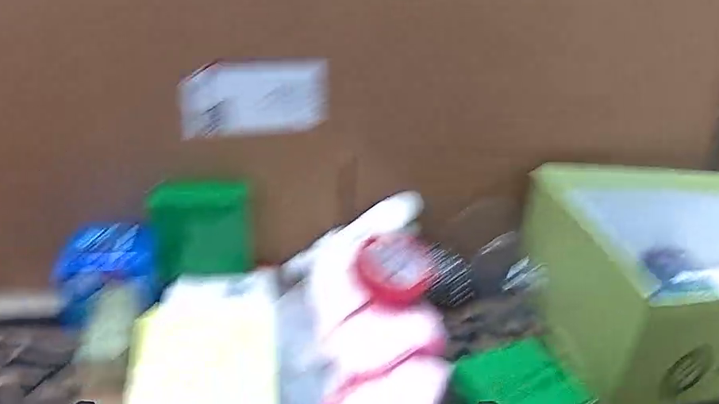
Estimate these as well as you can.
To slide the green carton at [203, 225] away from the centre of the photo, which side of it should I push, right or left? right
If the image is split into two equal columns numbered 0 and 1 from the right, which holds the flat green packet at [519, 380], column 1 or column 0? column 0
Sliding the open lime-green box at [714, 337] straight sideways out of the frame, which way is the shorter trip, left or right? right
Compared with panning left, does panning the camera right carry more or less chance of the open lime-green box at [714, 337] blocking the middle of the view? more
